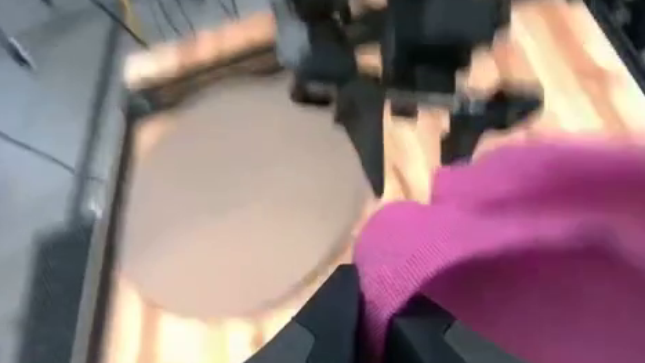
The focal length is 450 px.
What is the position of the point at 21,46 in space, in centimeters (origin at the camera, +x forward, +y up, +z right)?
(289.7, 86.7, -193.4)

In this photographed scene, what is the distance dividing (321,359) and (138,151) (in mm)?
766

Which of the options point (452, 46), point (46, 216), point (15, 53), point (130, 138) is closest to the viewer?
point (452, 46)

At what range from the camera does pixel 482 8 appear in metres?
0.28

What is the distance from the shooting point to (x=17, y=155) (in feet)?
7.67

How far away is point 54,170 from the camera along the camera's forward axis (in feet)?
7.15

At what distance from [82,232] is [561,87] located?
986mm

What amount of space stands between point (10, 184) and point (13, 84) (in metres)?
0.80

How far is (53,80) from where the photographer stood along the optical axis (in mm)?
2581

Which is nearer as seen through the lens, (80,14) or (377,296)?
(377,296)

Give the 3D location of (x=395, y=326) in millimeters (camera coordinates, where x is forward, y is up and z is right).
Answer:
(74, -25, 12)

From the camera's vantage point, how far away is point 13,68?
9.160ft

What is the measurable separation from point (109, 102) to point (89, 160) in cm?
36.2

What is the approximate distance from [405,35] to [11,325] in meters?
2.04

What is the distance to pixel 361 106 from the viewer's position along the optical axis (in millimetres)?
317

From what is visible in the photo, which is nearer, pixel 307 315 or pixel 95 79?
pixel 307 315

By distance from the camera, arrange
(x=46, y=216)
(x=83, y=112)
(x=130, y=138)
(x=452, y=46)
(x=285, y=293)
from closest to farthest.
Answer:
(x=452, y=46)
(x=285, y=293)
(x=130, y=138)
(x=46, y=216)
(x=83, y=112)

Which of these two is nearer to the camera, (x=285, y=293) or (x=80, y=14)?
(x=285, y=293)

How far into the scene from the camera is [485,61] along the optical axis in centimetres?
63.4

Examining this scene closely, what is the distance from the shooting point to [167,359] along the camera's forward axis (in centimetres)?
53.6

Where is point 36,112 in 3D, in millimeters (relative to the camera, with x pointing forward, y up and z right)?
(2459, 378, -1570)

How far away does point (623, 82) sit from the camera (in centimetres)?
54.9

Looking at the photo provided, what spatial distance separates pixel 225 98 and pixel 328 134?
0.21m
